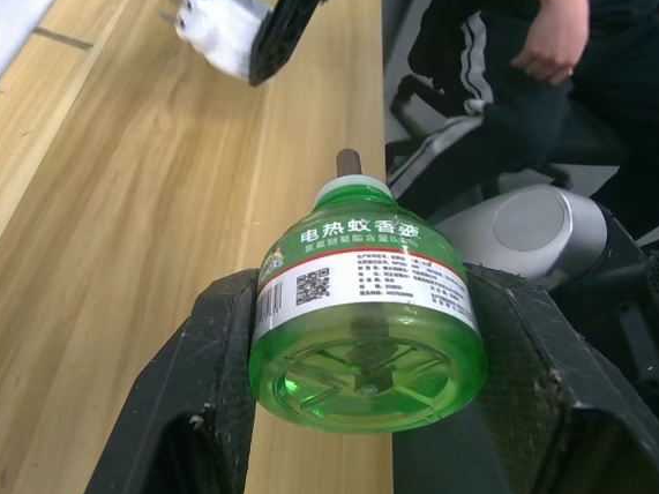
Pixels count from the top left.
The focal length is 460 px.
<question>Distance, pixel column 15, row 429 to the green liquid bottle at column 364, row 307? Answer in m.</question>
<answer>0.235</answer>
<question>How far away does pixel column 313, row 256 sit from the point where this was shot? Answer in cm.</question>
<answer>7.6</answer>
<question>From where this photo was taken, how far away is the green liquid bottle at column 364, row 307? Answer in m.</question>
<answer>0.068</answer>
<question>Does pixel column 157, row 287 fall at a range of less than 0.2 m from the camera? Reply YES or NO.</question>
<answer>NO</answer>
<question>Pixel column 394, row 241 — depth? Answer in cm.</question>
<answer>7.7</answer>
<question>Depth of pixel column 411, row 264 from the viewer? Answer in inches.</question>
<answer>2.9</answer>
